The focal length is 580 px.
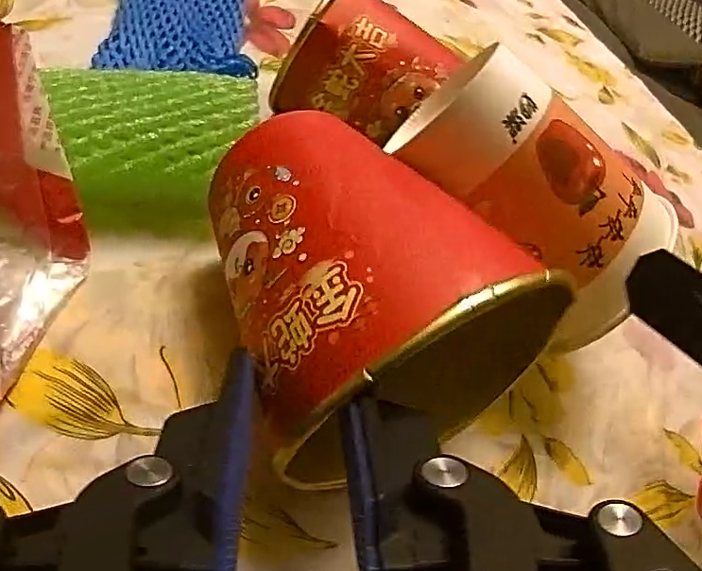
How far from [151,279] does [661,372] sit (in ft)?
0.668

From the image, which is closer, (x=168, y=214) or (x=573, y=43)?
(x=168, y=214)

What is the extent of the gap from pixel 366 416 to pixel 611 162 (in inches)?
4.38

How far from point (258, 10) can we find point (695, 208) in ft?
1.039

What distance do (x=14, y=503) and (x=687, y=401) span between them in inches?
9.58

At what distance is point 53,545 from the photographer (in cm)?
6.7

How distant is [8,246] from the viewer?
5.27 inches

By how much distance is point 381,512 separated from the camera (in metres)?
0.077

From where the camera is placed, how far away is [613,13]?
1.674 metres

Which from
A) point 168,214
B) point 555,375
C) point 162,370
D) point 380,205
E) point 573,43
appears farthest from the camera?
point 573,43

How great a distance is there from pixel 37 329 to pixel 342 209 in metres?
0.087

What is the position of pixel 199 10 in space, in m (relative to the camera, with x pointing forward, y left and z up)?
(0.262, 0.076, 0.139)

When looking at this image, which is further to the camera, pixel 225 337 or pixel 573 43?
pixel 573 43

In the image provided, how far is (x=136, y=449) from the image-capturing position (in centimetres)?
13.0

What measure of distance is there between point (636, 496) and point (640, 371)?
0.060 m

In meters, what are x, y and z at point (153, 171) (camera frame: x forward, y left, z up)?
(0.162, 0.059, 0.033)

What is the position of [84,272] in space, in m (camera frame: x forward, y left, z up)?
(0.154, 0.077, 0.003)

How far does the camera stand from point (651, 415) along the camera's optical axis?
20.1 centimetres

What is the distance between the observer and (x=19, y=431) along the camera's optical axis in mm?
119

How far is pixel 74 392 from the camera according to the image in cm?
13.2

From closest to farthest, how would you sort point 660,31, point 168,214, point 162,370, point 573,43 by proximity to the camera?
point 162,370 < point 168,214 < point 573,43 < point 660,31

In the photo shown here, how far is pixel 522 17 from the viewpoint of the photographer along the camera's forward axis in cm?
48.4
